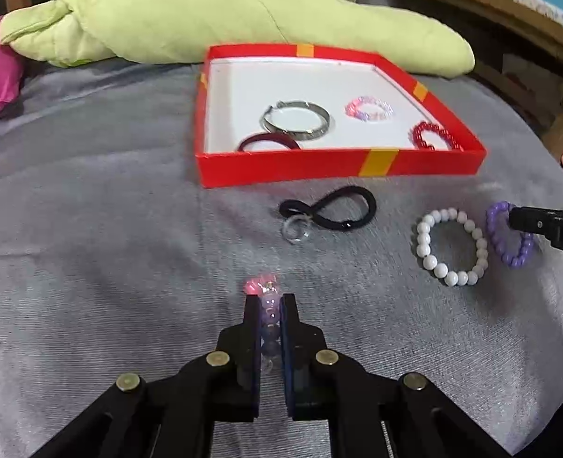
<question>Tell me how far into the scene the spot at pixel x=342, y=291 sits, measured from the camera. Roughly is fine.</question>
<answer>6 inches</answer>
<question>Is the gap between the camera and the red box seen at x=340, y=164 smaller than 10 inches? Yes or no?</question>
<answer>Yes</answer>
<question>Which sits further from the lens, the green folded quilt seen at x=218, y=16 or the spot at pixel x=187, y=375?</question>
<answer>The green folded quilt seen at x=218, y=16</answer>
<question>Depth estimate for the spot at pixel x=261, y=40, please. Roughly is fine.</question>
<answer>14 inches</answer>
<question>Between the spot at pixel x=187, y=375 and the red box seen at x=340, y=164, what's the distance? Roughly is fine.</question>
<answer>7 inches</answer>
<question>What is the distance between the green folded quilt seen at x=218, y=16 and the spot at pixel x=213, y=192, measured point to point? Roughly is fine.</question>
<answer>12 inches</answer>
